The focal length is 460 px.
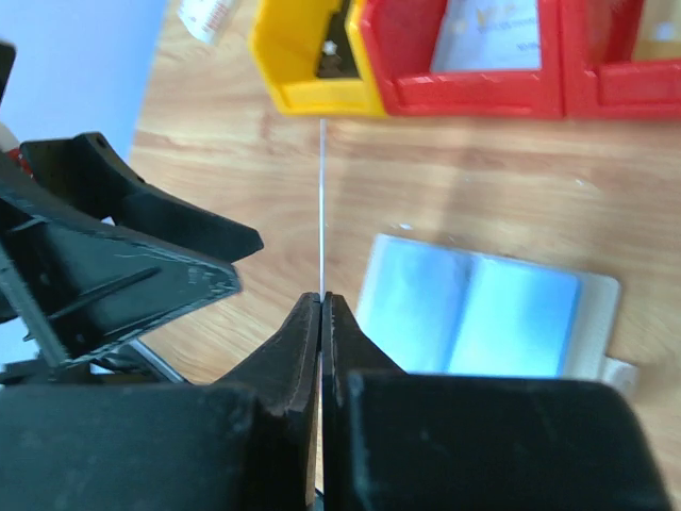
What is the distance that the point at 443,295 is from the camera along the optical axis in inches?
11.80

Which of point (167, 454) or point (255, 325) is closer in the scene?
point (167, 454)

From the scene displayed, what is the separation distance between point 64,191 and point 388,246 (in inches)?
8.20

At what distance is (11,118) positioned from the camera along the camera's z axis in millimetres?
604

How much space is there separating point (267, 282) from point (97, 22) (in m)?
0.522

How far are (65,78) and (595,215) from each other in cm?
70.1

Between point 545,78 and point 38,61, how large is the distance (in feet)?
2.200

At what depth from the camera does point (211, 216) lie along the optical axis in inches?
10.44

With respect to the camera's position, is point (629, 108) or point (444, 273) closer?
point (629, 108)

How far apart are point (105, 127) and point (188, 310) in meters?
0.614

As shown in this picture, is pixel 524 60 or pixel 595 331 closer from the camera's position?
pixel 595 331

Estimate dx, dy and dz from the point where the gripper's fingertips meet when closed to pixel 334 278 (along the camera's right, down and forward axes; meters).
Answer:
(0.008, 0.001, 0.222)

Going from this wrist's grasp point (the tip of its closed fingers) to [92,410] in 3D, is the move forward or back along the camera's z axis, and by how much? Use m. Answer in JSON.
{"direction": "back", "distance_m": 0.116}

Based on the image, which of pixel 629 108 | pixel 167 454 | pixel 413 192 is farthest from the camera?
pixel 413 192

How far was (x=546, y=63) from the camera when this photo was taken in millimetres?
231

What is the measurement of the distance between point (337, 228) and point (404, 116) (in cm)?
10.6

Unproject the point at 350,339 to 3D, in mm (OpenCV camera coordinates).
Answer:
(2, 19, 103)

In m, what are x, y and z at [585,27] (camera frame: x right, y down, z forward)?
(0.113, -0.105, 0.213)

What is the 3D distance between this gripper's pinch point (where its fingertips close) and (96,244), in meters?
0.100

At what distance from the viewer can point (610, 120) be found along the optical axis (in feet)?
0.846

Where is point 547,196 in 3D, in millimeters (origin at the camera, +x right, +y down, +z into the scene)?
(122, -35, 274)

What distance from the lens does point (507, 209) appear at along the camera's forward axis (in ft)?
0.945

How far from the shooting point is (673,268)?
0.755ft

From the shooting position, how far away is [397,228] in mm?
340

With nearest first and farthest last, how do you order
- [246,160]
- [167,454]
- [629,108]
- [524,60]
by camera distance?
[167,454] < [629,108] < [524,60] < [246,160]

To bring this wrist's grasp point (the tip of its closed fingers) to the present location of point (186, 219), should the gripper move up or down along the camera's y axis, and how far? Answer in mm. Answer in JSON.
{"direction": "up", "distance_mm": 38}

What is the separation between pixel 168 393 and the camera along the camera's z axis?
3.4 cm
